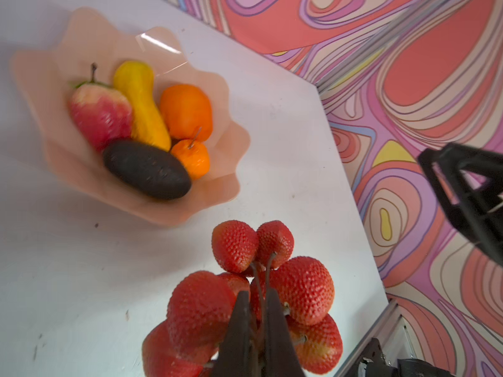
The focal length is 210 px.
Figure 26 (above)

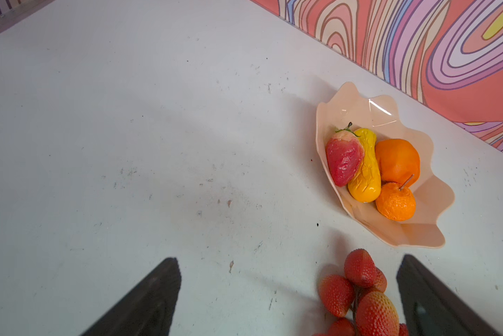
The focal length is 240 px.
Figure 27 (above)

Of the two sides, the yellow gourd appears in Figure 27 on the right.
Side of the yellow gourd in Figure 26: left.
